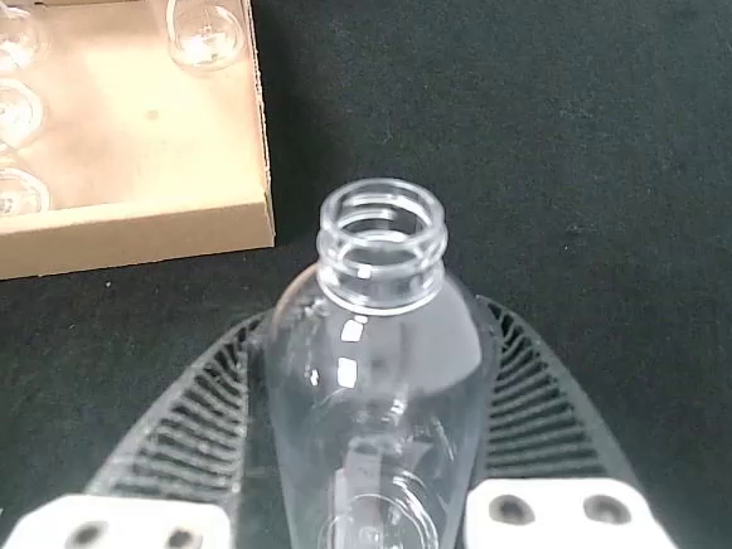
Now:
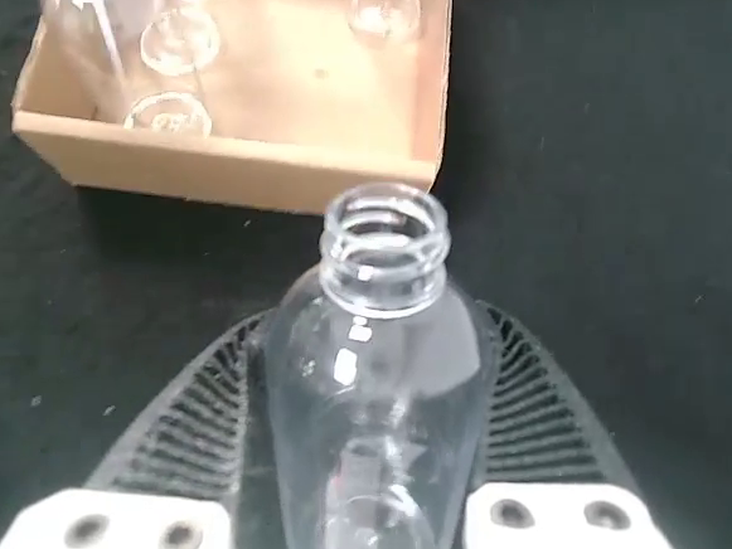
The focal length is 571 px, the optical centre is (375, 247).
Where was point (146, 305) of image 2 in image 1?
[20, 393]
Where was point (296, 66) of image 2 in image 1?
[127, 112]
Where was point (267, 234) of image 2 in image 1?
[131, 290]
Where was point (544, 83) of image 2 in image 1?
[379, 73]
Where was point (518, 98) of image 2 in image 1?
[356, 94]
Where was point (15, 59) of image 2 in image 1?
out of view
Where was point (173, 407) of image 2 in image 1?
on the gripper
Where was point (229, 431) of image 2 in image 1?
on the gripper
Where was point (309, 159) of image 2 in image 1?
[137, 210]
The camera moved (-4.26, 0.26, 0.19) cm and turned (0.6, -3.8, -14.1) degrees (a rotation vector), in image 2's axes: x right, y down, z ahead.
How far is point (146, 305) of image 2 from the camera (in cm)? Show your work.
Same point in image 1: (20, 393)
Lens distortion: small
Corrected for the turn = (20, 393) rotated by (-0.6, 3.8, 14.1) degrees = (45, 310)
Shift in x = 45 − 146 = -101 px
Pixels from centre = 45 − 375 = -330 px
Depth = (focal length × move right − pixels from centre × move ahead) ÷ shift = (571 × (-4.26) − (-330) × 0.19) ÷ (-101) = (-2432.46 − (-62.7)) ÷ (-101) = -2369.76 ÷ (-101) = 23.5 cm
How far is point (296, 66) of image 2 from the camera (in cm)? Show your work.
Same point in image 1: (127, 112)
Lens distortion: small
Corrected for the turn = (127, 112) rotated by (-0.6, 3.8, 14.1) degrees = (209, 71)
Shift in x = 209 − 296 = -87 px
Pixels from centre = 209 − 375 = -166 px
Depth = (focal length × move right − pixels from centre × move ahead) ÷ shift = (571 × (-4.26) − (-166) × 0.19) ÷ (-87) = (-2432.46 − (-31.54)) ÷ (-87) = -2400.92 ÷ (-87) = 27.6 cm
